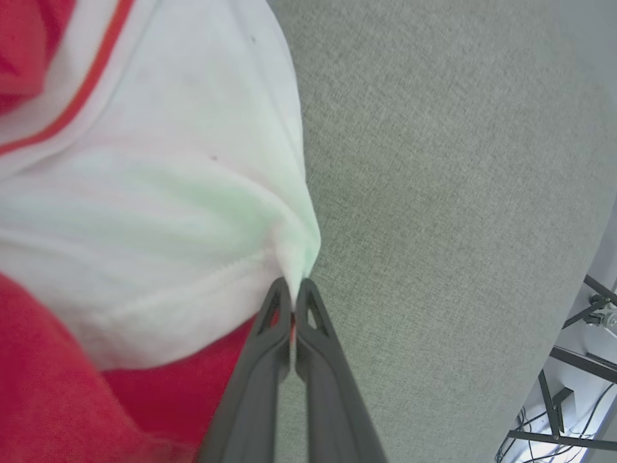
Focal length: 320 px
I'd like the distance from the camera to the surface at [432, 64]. The surface at [432, 64] is at a depth of 17.1 cm.
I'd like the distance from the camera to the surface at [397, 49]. The surface at [397, 49] is at a depth of 16.1 cm.
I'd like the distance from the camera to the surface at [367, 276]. The surface at [367, 276] is at a depth of 16.8 cm.
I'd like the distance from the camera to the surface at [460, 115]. The surface at [460, 115] is at a depth of 18.3 cm.
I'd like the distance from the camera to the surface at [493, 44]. The surface at [493, 44] is at a depth of 18.9 cm.
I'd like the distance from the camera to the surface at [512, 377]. The surface at [512, 377] is at a depth of 22.6 cm.
